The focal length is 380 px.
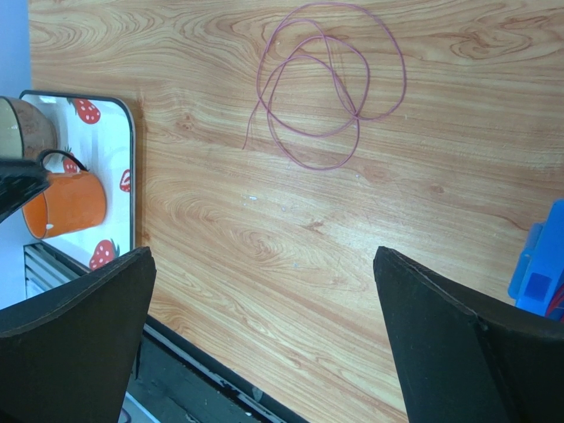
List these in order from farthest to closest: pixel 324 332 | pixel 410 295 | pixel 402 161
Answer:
pixel 324 332, pixel 402 161, pixel 410 295

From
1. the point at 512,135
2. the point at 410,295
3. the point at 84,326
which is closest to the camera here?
the point at 84,326

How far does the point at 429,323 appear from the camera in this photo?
0.100m

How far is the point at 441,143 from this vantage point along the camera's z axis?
0.908 feet

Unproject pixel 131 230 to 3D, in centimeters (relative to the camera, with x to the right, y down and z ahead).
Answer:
(-20.0, 2.5, 49.3)

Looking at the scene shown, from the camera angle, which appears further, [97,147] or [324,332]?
[97,147]

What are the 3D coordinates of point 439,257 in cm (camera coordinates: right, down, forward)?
(11.8, 3.4, 28.9)

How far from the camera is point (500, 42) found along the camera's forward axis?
248 mm

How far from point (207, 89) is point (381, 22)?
192mm

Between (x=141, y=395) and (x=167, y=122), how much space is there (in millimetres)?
410

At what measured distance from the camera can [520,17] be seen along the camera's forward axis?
24.0cm

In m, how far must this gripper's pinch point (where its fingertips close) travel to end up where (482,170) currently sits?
0.191

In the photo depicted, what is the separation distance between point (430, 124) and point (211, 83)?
0.752 ft

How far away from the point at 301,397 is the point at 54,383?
1.157 ft

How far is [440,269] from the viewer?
29.1 centimetres

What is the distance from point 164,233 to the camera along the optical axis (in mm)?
482

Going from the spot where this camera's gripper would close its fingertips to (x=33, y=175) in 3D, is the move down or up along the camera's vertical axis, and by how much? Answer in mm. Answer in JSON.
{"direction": "up", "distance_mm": 35}

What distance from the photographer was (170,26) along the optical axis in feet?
1.376

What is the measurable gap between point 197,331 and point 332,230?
240 millimetres

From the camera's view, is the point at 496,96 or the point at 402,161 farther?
the point at 402,161

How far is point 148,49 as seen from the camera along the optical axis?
446mm

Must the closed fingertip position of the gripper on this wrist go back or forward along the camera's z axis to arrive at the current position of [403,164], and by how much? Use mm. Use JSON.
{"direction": "forward", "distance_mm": 145}

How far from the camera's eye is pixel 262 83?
35.9cm

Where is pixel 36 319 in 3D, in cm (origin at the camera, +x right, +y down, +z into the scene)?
(-5.1, 2.2, 7.5)

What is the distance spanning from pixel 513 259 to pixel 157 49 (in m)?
0.415

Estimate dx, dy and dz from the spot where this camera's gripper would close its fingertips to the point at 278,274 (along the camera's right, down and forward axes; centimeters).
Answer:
(0.3, 4.7, 23.3)

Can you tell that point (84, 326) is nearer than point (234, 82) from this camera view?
Yes
